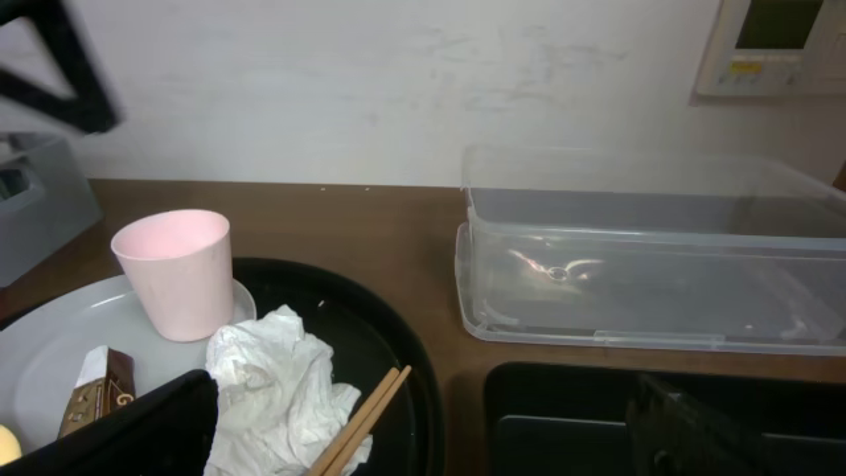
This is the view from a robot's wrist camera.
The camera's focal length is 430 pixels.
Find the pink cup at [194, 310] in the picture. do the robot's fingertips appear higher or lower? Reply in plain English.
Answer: The robot's fingertips are lower in the picture.
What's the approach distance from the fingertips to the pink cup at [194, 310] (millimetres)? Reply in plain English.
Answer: In the pointing direction, the distance still to close between the jaws and the pink cup at [194, 310] is 191 millimetres.
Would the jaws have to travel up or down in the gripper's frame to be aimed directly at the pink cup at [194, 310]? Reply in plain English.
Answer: To aim directly at the pink cup at [194, 310], the end effector must shift, in its own frame, down.
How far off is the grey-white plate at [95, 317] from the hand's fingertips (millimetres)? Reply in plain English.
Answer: Measured at the fingertips, my distance to the grey-white plate at [95, 317] is 373 millimetres.
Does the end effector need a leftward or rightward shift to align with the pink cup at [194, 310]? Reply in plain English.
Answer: With respect to the fingers, the pink cup at [194, 310] is located on the left.
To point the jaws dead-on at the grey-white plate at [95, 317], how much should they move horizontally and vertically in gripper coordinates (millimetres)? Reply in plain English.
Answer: Aligning the claw with the grey-white plate at [95, 317] in gripper coordinates takes 270 millimetres to the left and 137 millimetres down.
